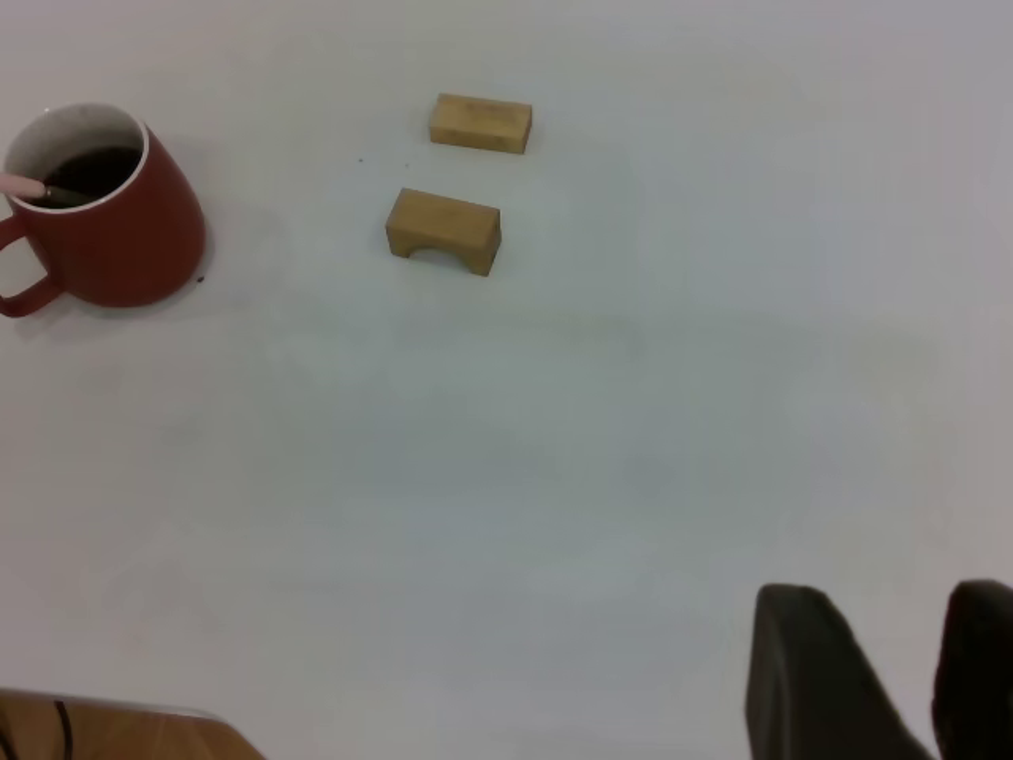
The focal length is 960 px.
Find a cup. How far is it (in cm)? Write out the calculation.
Position in the image: (119, 220)
Edge pixels: (103, 105), (103, 306)
Size in the image = 306 - 105 = 201 px
Real size ≈ 11.0 cm
Depth = focal length · real size / size in the image = 960 · 11.0 / 201 = 52.5 cm
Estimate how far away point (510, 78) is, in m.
0.65
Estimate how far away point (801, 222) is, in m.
0.59
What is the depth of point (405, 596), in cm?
47.7
